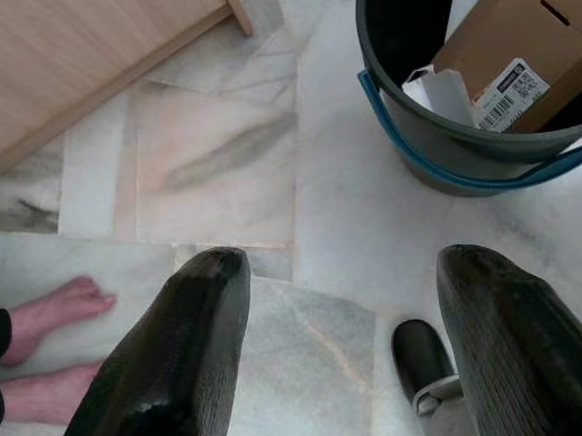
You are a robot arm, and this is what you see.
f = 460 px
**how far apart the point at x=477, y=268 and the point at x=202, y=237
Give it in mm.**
~679 millimetres.

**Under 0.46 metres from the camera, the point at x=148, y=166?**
No.

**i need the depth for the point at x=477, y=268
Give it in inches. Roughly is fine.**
~3 inches.

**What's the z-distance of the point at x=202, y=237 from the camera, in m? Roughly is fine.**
~0.74 metres.

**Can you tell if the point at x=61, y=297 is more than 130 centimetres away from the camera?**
No.

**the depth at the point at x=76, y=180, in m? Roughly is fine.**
~0.83 metres.

